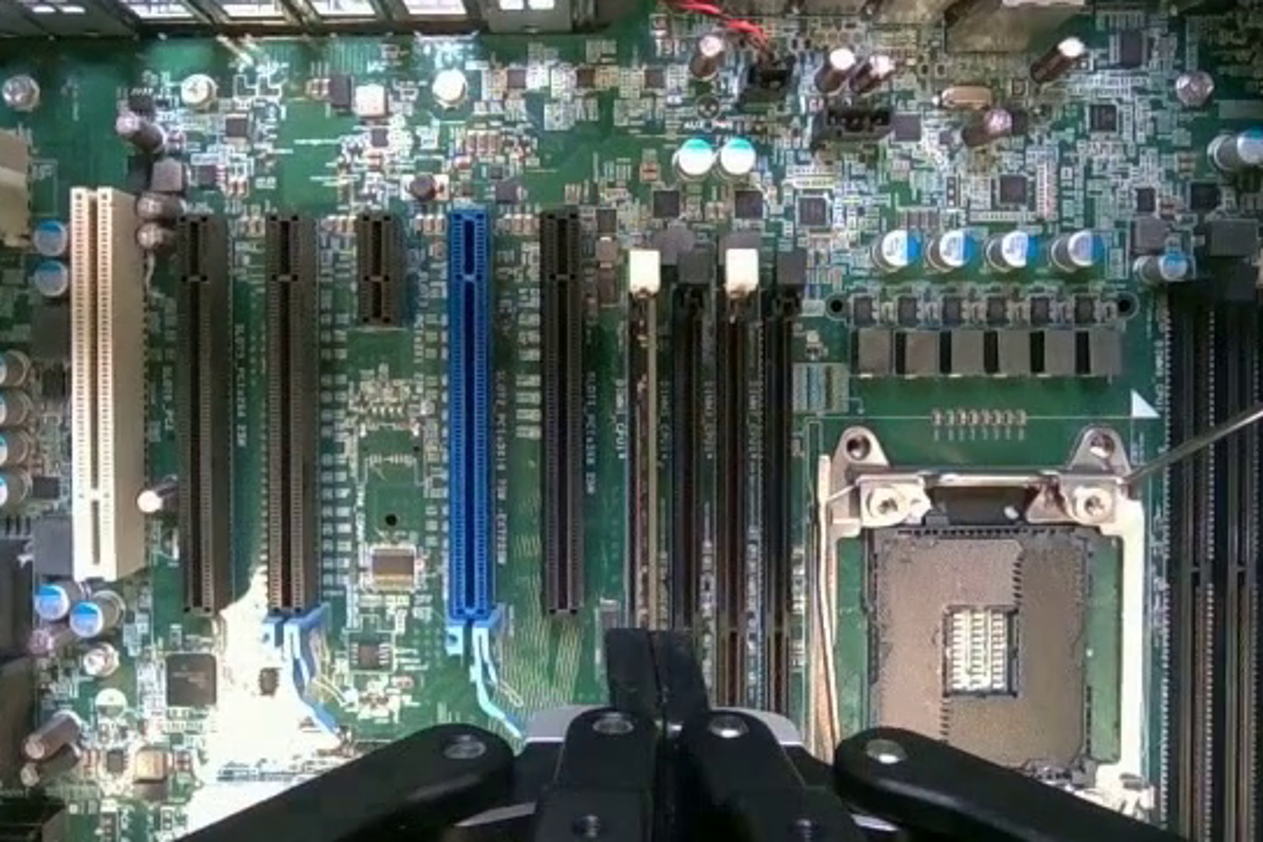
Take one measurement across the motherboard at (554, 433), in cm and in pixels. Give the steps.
Physical size ≈ 26.4 cm
Opposite edges: (25, 462), (1167, 401)
Size in pixels = √((1167 - 25)² + (462 - 401)²) = 1144 px
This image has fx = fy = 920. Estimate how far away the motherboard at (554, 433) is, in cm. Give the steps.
Depth = focal length · physical size / size in pixels = 920 · 26.4 / 1144 = 21.2 cm
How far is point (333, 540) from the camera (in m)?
0.21
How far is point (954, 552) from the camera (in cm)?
20.7
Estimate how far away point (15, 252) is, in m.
0.21
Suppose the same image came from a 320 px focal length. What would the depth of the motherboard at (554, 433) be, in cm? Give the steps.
Depth = focal length · physical size / size in pixels = 320 · 26.4 / 1144 = 7.4 cm
